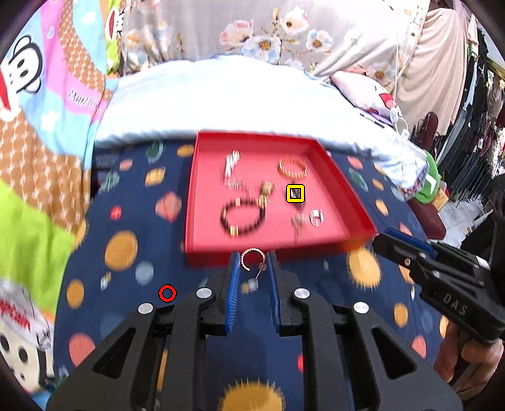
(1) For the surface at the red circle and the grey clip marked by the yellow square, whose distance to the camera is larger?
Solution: the grey clip marked by the yellow square
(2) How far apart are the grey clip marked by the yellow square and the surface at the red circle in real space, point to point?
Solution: about 233 mm
